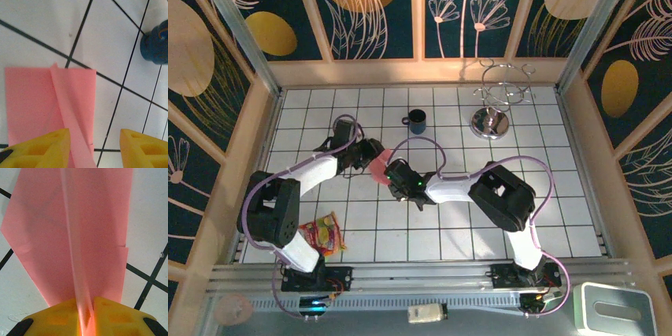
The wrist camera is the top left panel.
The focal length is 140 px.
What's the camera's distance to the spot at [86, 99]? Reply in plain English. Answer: The depth is 17.4 centimeters.
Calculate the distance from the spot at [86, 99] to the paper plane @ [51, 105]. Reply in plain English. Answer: It's about 4.6 centimeters.
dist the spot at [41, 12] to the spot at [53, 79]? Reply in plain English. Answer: I'd say 6.5 centimeters.
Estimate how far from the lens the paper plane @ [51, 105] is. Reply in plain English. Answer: I'd estimate 14.9 centimeters.
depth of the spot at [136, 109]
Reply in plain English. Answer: Estimated at 24.1 centimeters.
